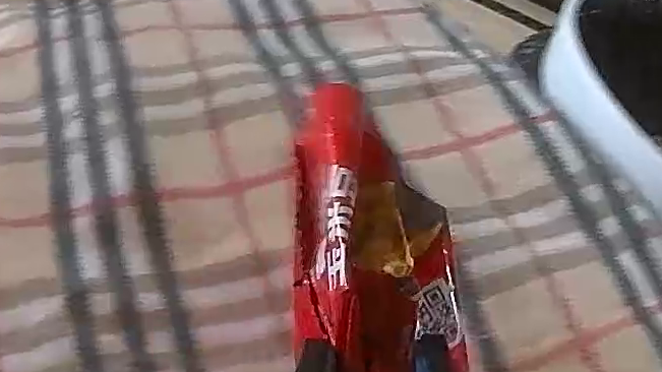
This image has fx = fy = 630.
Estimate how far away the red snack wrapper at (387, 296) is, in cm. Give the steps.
Actual size ≈ 3.2 cm
Opposite edges: (293, 309), (454, 288)
Apparent size = √((454 − 293)² + (309 − 288)²) = 162 px
Depth = focal length × actual size / apparent size = 630 × 3.2 / 162 = 12.4 cm
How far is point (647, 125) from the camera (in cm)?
36.1
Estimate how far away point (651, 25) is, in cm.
31.7
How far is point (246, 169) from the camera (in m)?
0.188
